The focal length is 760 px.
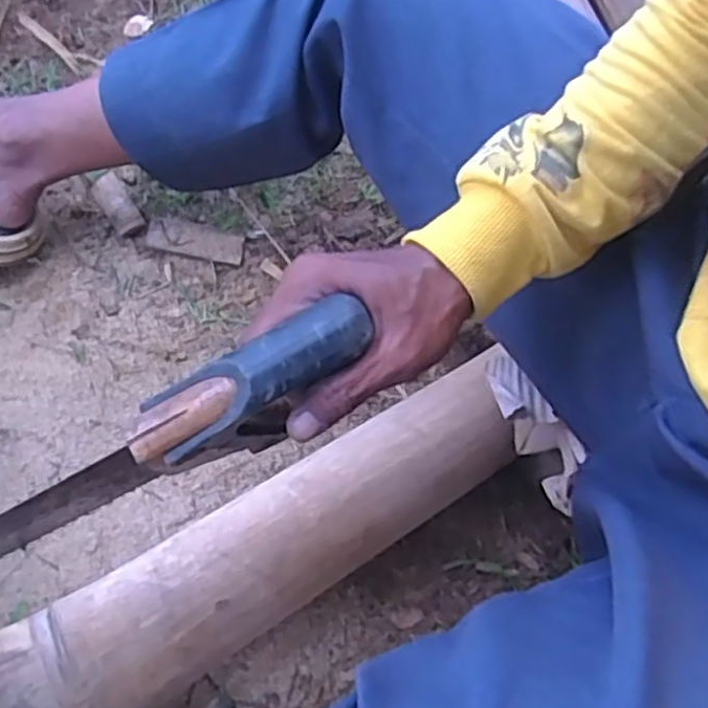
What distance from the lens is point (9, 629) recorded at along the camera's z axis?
472mm

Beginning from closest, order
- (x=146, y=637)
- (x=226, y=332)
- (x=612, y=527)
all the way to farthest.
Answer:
(x=612, y=527)
(x=146, y=637)
(x=226, y=332)

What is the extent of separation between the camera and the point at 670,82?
0.375 m

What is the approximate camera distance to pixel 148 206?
730mm

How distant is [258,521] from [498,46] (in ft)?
1.190

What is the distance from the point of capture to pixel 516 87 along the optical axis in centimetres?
50.1

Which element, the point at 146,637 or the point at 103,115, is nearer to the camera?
the point at 146,637

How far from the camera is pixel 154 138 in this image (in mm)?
591

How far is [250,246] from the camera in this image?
73.8 cm

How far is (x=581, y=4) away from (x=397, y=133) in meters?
0.315

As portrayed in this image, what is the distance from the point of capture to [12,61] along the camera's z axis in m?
0.775

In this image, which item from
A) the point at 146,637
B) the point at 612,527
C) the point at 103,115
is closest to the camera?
the point at 612,527

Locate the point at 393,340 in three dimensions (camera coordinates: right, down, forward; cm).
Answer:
(1.7, -0.7, 35.7)

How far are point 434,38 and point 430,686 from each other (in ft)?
1.334

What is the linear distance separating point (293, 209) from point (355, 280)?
0.428 meters

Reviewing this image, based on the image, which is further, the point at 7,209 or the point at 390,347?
the point at 7,209

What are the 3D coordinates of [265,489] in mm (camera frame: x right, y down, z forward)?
(-68, 97, 566)

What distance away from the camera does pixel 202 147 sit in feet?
1.951

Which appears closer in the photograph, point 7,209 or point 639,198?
point 639,198

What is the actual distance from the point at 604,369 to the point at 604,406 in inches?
0.94

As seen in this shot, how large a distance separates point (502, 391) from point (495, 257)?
0.660 ft

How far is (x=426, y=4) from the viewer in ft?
1.622

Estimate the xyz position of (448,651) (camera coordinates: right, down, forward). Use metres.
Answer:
(0.029, 0.094, 0.262)
